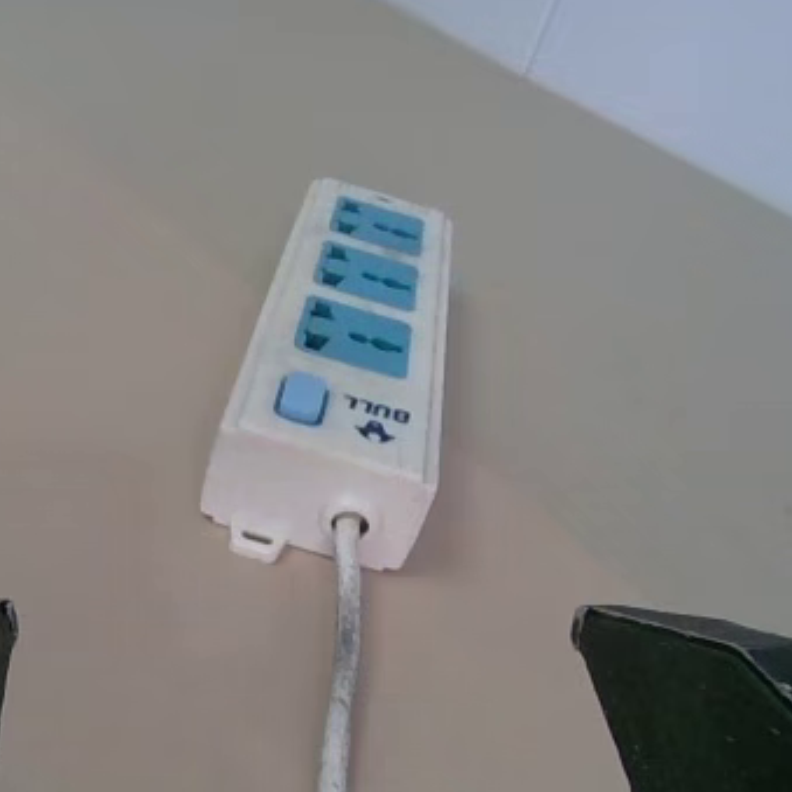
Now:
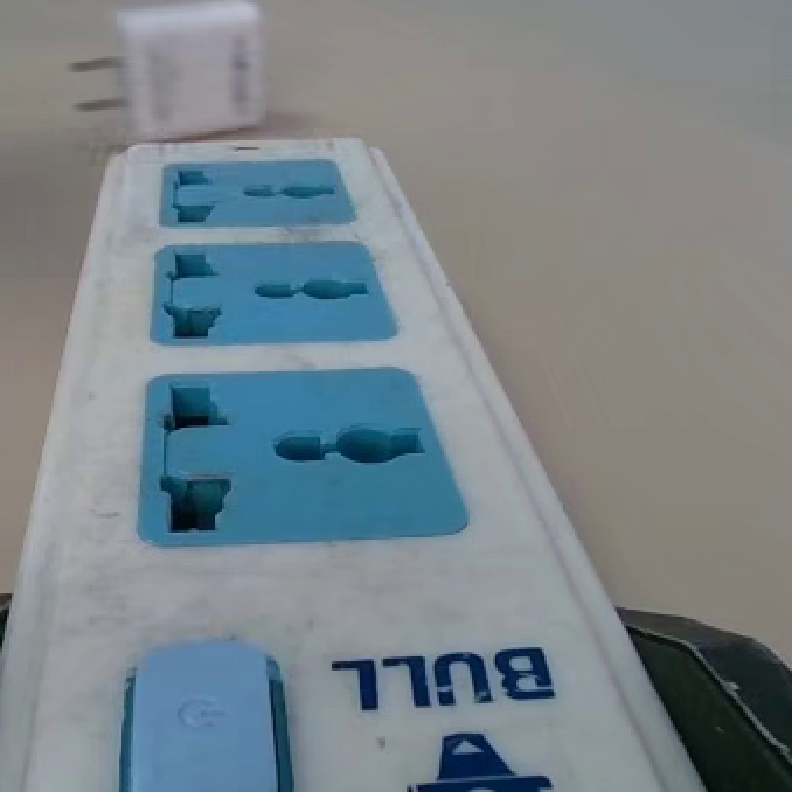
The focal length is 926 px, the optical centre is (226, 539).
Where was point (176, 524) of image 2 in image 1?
moved
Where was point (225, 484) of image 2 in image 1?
moved
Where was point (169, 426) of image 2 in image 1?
moved
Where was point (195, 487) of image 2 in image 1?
moved
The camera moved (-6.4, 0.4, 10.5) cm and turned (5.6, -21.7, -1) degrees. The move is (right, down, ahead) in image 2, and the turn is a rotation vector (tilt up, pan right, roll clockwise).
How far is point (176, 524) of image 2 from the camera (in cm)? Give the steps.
Match in image 1: it moved, so can't triangulate
Depth ≈ 9.7 cm
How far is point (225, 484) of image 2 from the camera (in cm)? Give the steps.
Match in image 1: it moved, so can't triangulate
Depth ≈ 9.8 cm
